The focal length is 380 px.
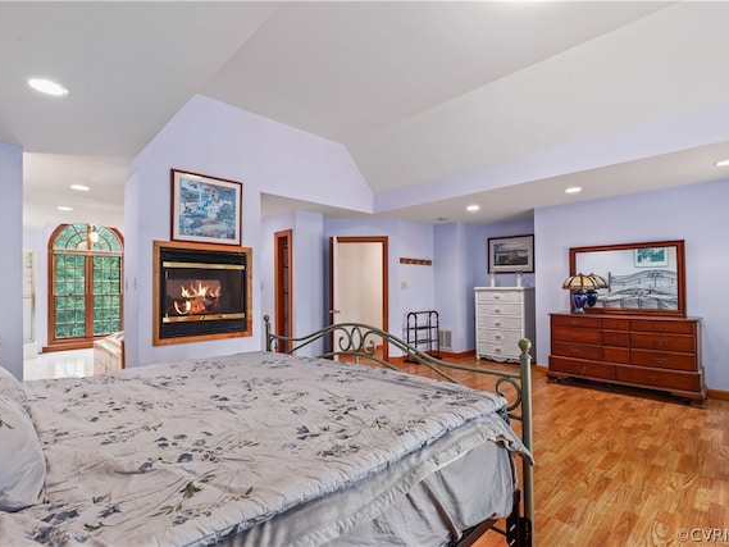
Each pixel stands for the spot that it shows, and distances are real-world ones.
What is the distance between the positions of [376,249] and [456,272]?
5.04ft

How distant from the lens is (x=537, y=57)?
2962mm

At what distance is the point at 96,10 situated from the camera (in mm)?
1461

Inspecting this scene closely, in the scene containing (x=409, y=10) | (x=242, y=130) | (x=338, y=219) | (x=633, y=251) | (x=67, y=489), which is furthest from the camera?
(x=338, y=219)

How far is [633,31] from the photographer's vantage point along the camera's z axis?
2.68m

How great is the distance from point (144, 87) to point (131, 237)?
1664 mm

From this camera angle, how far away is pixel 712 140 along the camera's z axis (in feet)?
9.96

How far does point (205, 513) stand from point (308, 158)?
4.14 meters

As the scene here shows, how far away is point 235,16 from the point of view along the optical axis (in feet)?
5.14

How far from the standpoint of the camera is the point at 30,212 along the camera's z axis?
5015 mm

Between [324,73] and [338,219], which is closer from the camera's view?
[324,73]

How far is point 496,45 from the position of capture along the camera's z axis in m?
2.76

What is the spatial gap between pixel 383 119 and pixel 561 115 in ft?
5.46

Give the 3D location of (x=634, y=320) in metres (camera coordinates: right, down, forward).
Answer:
(2.92, 0.51, 4.22)

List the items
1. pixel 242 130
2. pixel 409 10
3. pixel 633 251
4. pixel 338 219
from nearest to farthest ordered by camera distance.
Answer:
1. pixel 409 10
2. pixel 242 130
3. pixel 633 251
4. pixel 338 219

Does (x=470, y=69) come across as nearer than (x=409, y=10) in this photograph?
No

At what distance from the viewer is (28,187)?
3814 millimetres

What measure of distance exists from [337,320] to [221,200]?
2.76m

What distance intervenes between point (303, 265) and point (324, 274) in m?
0.46

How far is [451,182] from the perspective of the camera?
4.67 metres

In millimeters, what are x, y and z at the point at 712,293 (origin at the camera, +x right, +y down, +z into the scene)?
(3678, 218, 4155)

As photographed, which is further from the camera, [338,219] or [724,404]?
[338,219]

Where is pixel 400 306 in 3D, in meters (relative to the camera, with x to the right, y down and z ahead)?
(0.57, 0.54, 6.16)
